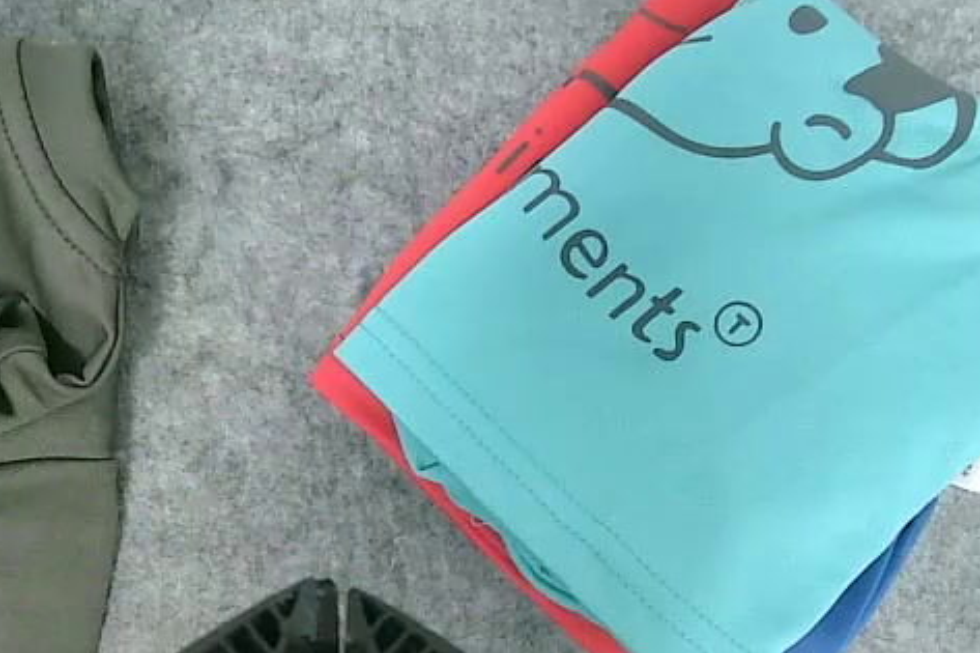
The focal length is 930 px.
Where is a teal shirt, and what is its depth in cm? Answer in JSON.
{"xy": [798, 415], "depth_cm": 23.1}
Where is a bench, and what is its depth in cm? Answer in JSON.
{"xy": [239, 166], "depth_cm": 28.3}
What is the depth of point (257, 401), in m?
0.285
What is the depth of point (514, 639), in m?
0.296
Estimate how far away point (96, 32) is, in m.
0.279
